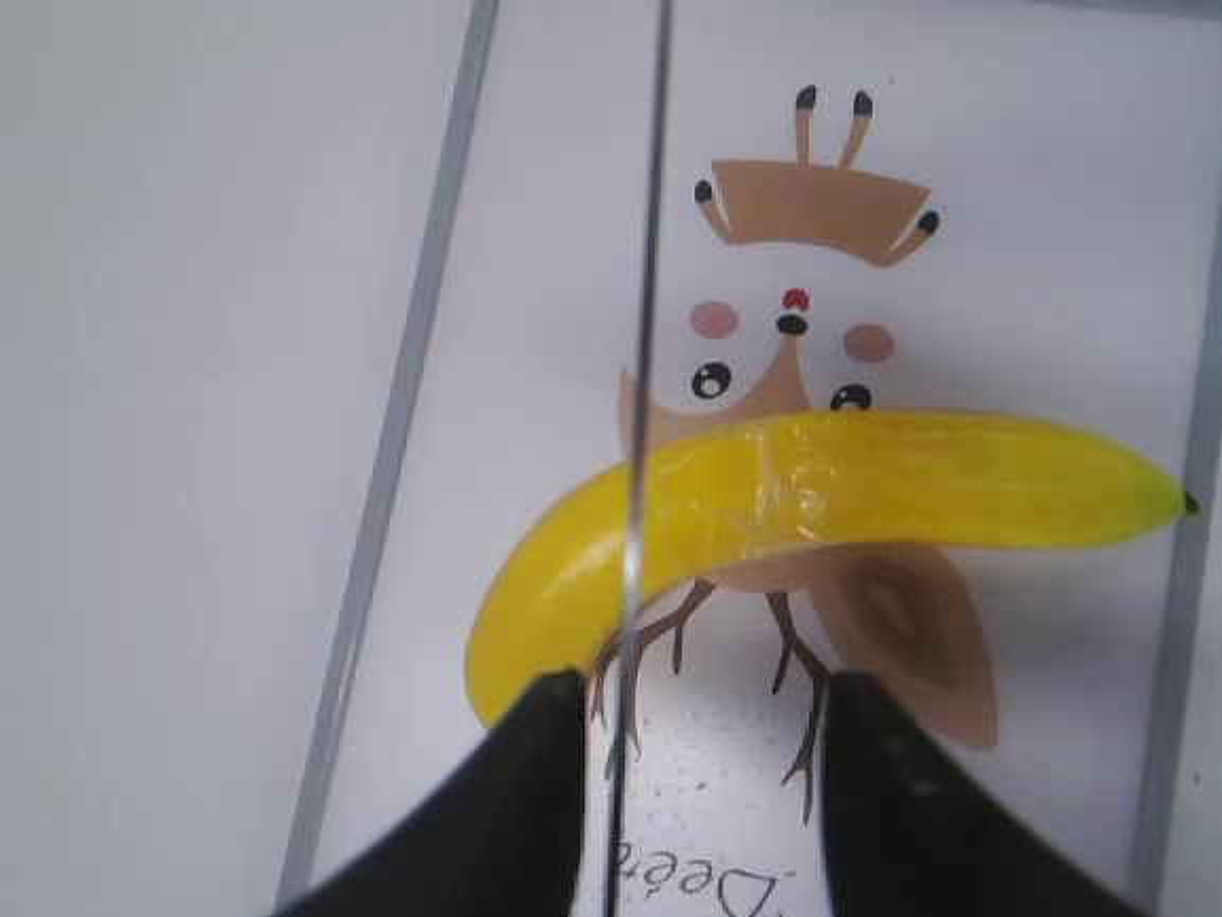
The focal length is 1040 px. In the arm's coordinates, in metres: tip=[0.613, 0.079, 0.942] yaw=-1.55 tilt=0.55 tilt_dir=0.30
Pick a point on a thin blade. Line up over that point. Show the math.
Thin blade: at (647, 320)
Spot straight below the gripper: (792, 702)
Error right in the image ≈ -0.039 m
Error up in the image ≈ 0.105 m
Image right, in the arm's axes = (cos(yaw), sin(yaw)) = (cos(-1.55), sin(-1.55)) = (0.021, -1.000)
Image up, in the arm's axes = (-sin(yaw), cos(yaw)) = (1.000, 0.021)
Move = error right × image right + error up × image up = -0.039 × (0.021, -1.000) + 0.105 × (1.000, 0.021) = (0.104, 0.041) m
Goal = tip + move = (0.613, 0.079) + (0.104, 0.041) = (0.717, 0.120) m
Distance to move = √(0.104² + 0.041²) = 0.112 m
Already lined up (within 0.02 m)? 0.112 ≥ 0.02, so no
